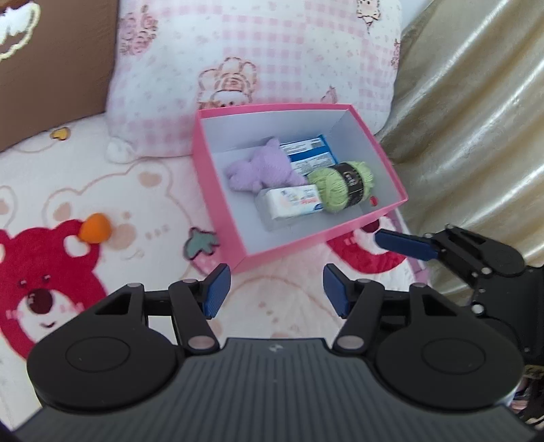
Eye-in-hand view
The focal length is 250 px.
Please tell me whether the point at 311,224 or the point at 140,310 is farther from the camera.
the point at 311,224

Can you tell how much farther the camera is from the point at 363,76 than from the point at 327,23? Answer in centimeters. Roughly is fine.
approximately 10 cm

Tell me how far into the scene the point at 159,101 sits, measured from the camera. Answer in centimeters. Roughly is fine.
approximately 32 cm

